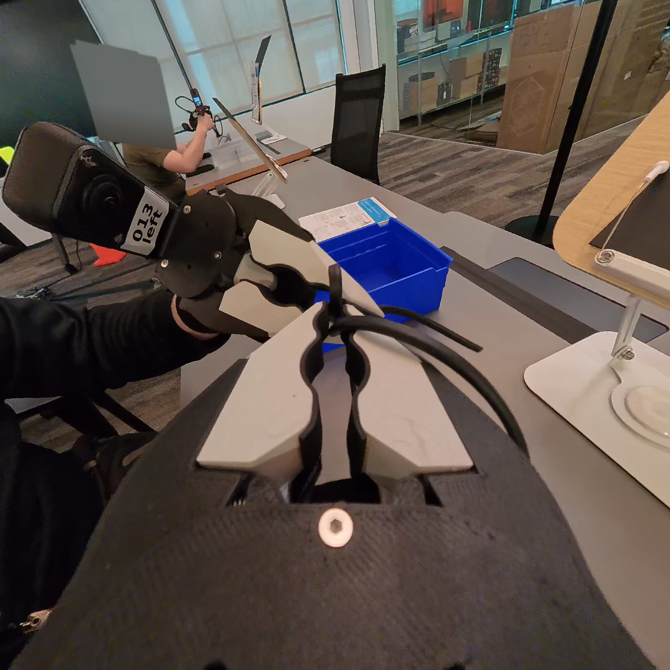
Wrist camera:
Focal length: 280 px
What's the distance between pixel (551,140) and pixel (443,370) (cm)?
Around 334.6 cm.
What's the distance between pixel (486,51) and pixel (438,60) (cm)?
Around 66.0 cm.
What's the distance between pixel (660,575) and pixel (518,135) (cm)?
Around 366.7 cm.
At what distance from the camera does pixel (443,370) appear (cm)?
Somewhere near 41.6 cm.
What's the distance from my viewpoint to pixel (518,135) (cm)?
Its depth is about 276.7 cm.
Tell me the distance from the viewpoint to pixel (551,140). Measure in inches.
Depth: 100.8 in.
